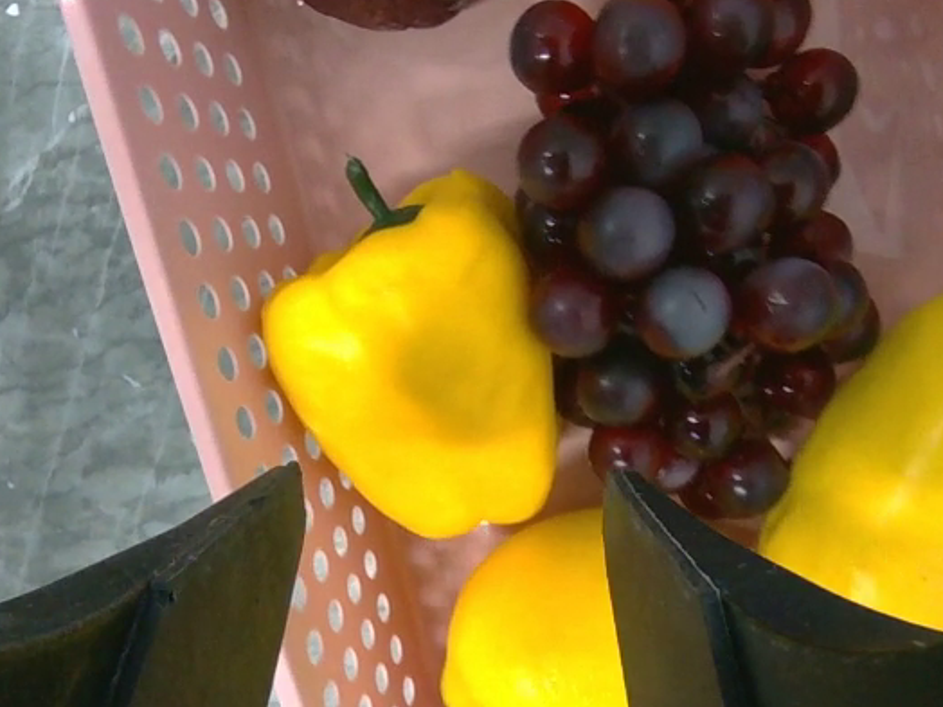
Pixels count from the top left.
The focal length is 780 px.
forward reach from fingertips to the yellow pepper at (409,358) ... 0.04 m.
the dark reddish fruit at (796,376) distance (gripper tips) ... 0.11 m.
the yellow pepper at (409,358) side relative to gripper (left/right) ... Left.
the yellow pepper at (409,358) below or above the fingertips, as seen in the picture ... Above.
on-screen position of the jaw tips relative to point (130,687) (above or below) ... Above.
